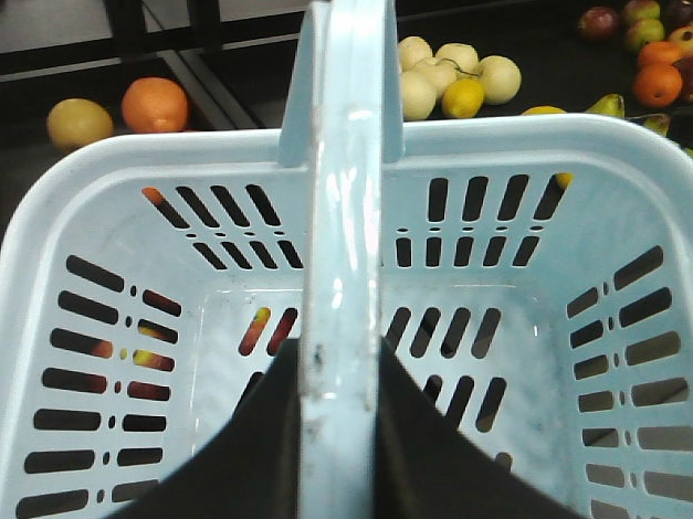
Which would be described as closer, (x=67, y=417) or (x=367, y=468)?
(x=367, y=468)

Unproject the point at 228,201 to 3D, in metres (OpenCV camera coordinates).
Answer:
(-0.059, -0.029, 0.269)

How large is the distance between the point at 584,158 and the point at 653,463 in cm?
12.2

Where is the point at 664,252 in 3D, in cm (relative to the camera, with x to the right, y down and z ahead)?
(12.0, -0.3, 21.2)

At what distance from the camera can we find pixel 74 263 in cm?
24.7

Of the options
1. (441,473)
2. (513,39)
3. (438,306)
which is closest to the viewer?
(441,473)

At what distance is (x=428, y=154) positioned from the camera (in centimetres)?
22.3

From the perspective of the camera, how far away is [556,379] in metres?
0.306

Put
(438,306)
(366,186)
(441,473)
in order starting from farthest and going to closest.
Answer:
(438,306), (366,186), (441,473)

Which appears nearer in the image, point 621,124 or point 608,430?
point 621,124

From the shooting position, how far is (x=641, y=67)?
3.509ft

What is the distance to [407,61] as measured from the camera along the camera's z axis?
3.111 feet

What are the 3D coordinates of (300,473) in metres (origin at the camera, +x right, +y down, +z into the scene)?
(-0.007, 0.031, 0.081)

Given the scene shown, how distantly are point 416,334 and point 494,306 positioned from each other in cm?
4.9

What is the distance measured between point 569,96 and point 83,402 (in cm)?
98.3

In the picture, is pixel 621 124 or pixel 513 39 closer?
pixel 621 124

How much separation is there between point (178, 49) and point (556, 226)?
89.3 cm

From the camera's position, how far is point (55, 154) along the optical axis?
78.8cm

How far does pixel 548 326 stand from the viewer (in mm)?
317

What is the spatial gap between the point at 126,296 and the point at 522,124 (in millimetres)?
203

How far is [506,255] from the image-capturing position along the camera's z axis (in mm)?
304

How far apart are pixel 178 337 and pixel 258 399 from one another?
25.0 centimetres

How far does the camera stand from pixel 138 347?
0.288 m
